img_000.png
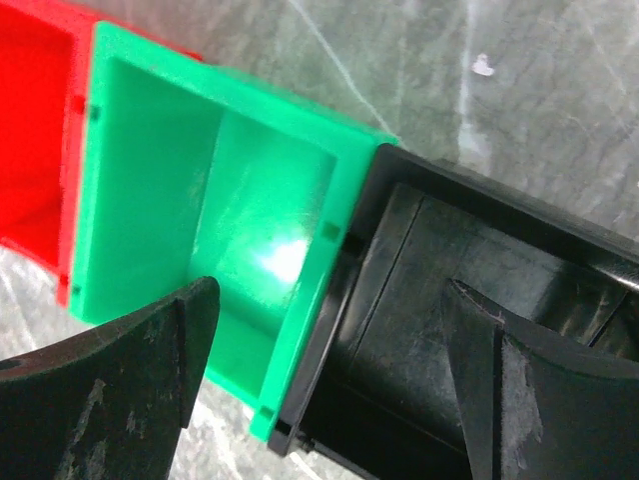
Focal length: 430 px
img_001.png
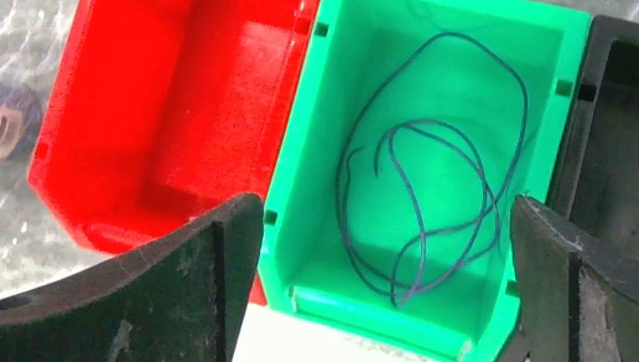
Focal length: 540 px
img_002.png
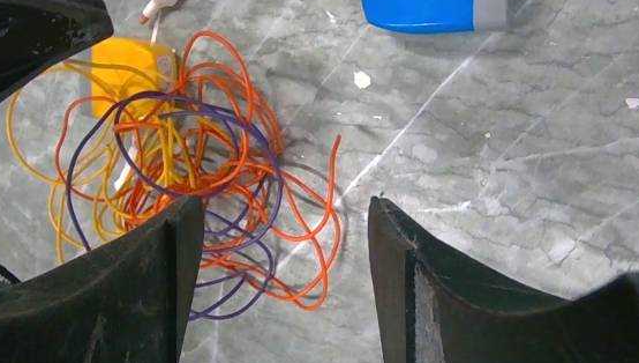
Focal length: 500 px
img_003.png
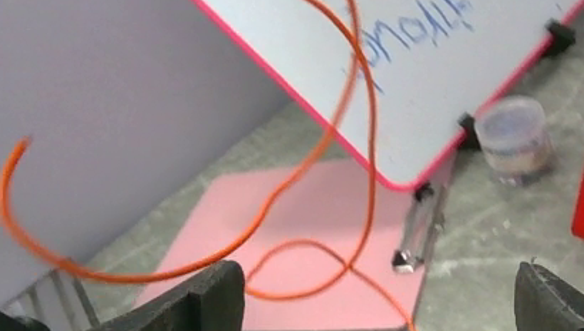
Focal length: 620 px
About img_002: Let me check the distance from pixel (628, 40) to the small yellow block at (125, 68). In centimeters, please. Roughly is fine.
Close to 21 centimetres.

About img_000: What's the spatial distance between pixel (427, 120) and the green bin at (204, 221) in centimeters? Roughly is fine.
The distance is about 15 centimetres.

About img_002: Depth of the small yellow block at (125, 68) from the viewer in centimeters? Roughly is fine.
About 24 centimetres.

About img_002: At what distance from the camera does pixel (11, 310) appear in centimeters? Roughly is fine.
Estimated at 6 centimetres.

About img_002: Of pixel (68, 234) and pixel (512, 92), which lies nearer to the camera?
Pixel (512, 92), I think.

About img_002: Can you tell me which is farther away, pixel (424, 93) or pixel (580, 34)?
It would be pixel (424, 93).

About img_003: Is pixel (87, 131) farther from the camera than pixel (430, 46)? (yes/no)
Yes

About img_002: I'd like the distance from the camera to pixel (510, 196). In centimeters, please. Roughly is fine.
19 centimetres, roughly.

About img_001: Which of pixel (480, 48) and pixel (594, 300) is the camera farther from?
The farther one is pixel (480, 48).

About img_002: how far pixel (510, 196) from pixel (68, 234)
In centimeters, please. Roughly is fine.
Around 27 centimetres.

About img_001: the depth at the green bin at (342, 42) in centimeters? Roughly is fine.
Looks like 26 centimetres.

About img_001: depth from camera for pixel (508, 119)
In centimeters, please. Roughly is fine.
Somewhere near 29 centimetres.

